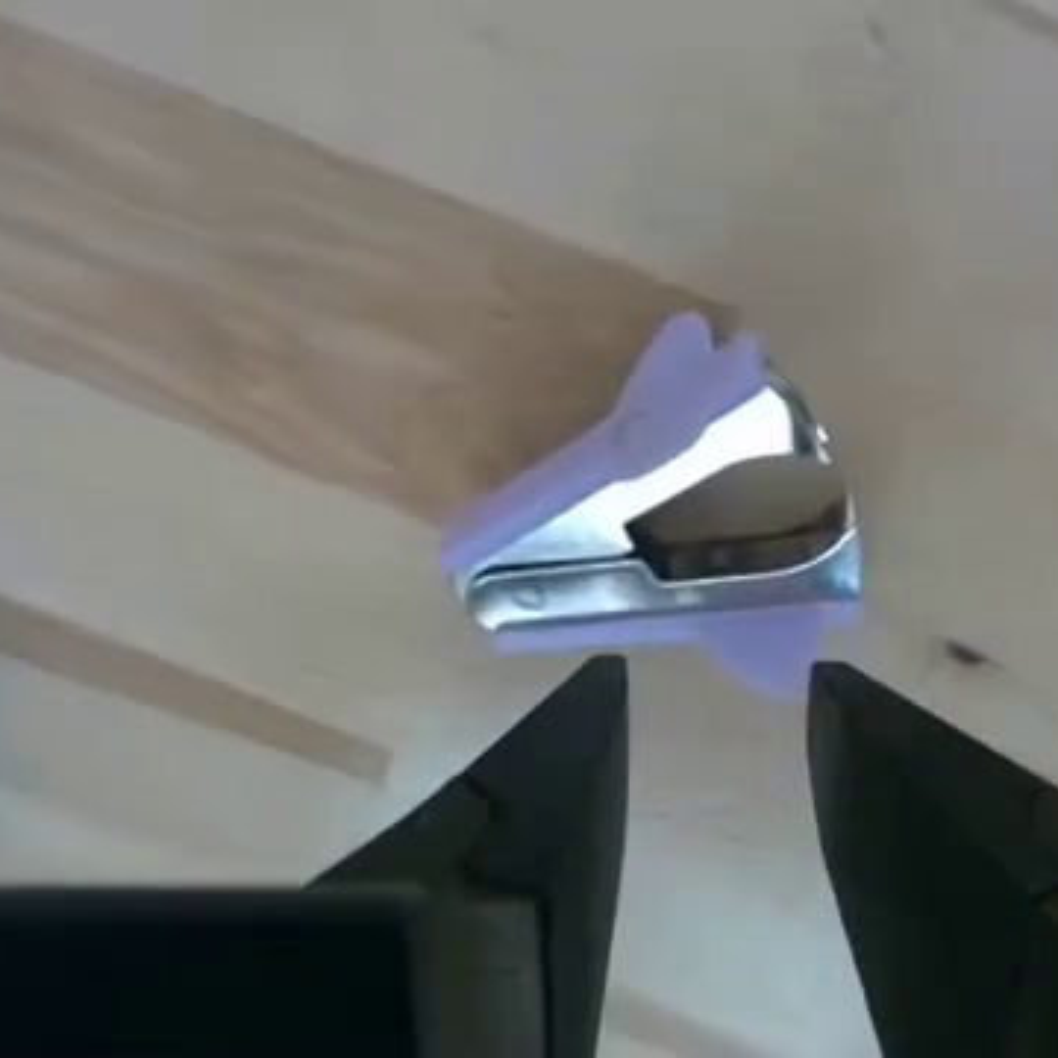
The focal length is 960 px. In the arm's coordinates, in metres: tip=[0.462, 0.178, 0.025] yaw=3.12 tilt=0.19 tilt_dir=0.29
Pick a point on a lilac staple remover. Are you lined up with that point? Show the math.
Lilac staple remover: pixel (674, 530)
Where the gripper would land: (738, 596)
Gap right in the picture ≈ -0.010 m
Gap up in the picture ≈ 0.007 m
Picture right, in the arm's axes = (cos(yaw), sin(yaw)) = (cos(3.12), sin(3.12)) = (-1.000, 0.022)
Picture up, in the arm's axes = (-sin(yaw), cos(yaw)) = (-0.022, -1.000)
Move = gap right * picture right + gap up * picture up = -0.010 * (-1.000, 0.022) + 0.007 * (-0.022, -1.000) = (0.010, -0.007) m
Target = tip + move = (0.462, 0.178) + (0.010, -0.007) = (0.472, 0.171) m
Distance to move = sqrt(0.010^2 + (-0.007)^2) = 0.012 m
Lined up (within 0.02 m)? 0.012 < 0.02, so yes
